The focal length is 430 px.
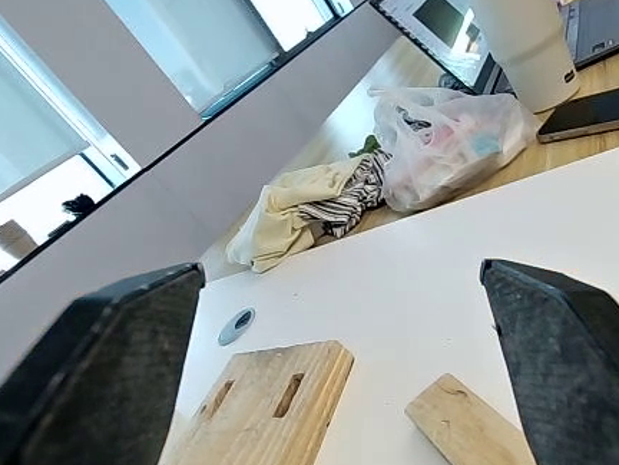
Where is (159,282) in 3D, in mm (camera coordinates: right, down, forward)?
(-28, 9, 83)

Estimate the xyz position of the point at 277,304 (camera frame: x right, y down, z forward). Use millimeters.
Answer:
(-38, 87, 518)

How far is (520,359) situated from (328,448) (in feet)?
0.79

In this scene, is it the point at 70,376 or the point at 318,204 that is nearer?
the point at 70,376

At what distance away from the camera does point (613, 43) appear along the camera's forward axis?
53.0 centimetres

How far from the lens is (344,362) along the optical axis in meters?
0.34

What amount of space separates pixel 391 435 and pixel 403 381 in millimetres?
42

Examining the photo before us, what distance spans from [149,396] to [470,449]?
0.617ft

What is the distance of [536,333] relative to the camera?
0.08 m

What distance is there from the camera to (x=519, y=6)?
482 millimetres

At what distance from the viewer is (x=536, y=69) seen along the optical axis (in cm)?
51.0

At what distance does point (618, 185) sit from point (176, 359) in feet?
1.16

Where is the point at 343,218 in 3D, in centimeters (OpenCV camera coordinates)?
(4.8, -1.9, 61.1)

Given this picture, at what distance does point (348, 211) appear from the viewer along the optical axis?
2.021 feet

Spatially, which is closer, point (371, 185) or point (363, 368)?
point (363, 368)

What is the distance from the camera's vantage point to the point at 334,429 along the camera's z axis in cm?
29.8

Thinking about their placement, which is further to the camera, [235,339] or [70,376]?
[235,339]

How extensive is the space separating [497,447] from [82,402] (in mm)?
202

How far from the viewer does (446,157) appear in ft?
1.64

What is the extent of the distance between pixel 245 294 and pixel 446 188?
0.30m

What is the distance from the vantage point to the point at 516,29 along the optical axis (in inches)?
19.40

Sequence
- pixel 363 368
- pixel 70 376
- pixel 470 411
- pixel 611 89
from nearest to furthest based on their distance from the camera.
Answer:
1. pixel 70 376
2. pixel 470 411
3. pixel 363 368
4. pixel 611 89

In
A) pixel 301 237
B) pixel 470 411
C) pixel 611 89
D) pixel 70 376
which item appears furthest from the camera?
pixel 301 237
